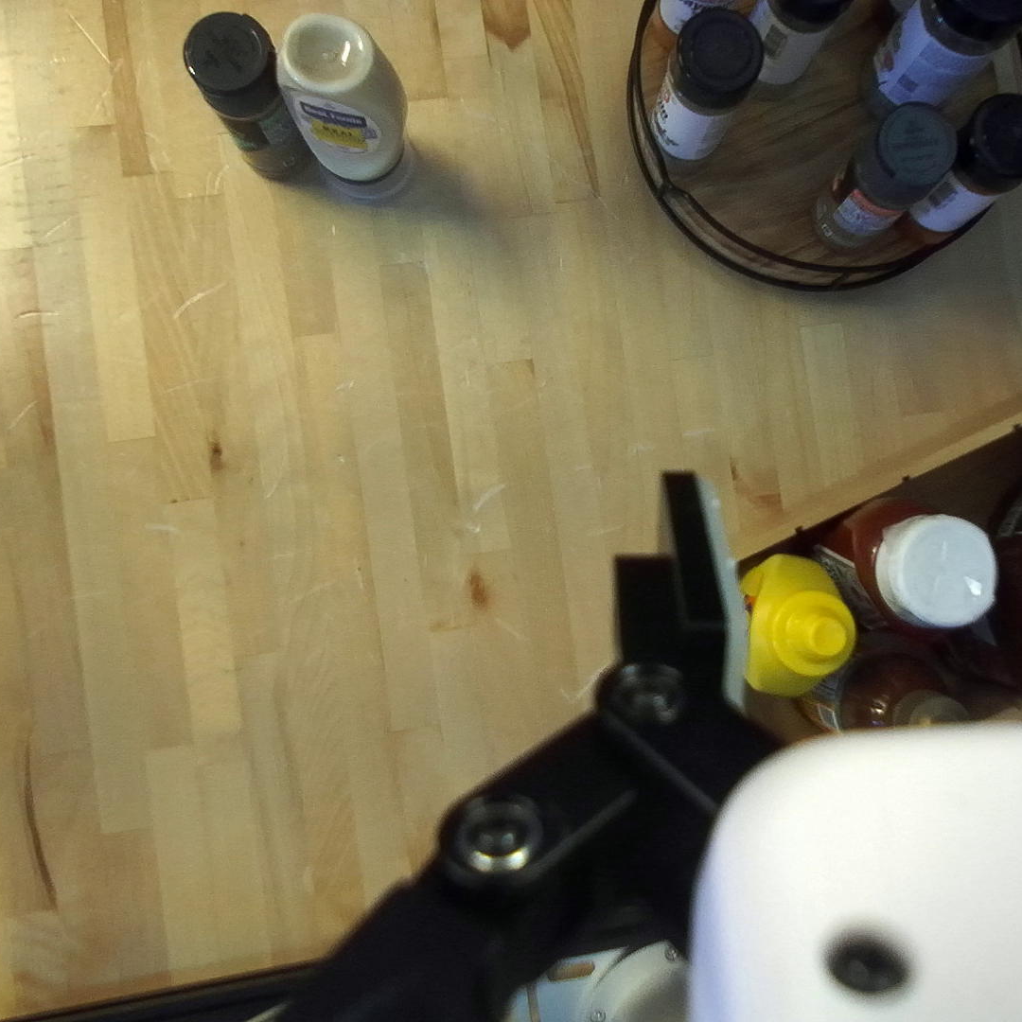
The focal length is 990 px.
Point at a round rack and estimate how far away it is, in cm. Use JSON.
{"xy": [736, 197], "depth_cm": 59.7}
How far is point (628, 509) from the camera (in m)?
0.606
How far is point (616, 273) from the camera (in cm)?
61.4
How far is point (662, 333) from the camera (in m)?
0.614
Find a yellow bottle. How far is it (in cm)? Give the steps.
Position in the image: (800, 629)
Edge pixels: (795, 555), (804, 693)
Apparent size = sqrt((804 - 795)**2 + (693 - 555)**2) = 138 px
Physical size ~ 6.9 cm
Distance from the camera = focal length * physical size / apparent size = 990 * 6.9 / 138 = 49.5 cm
